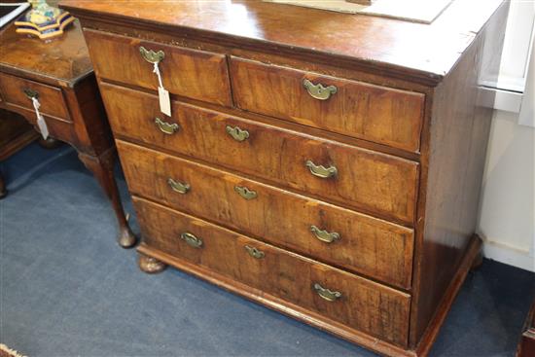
**Question:** how long is the drawer front located at (x=270, y=155)
**Answer:** 84 centimetres

**Question:** Determine the physical width of the paper price tag located at (x=162, y=93).
**Answer:** 3 centimetres

**Question:** Please, the length of the paper price tag located at (x=162, y=93)?
**Answer:** 15 centimetres

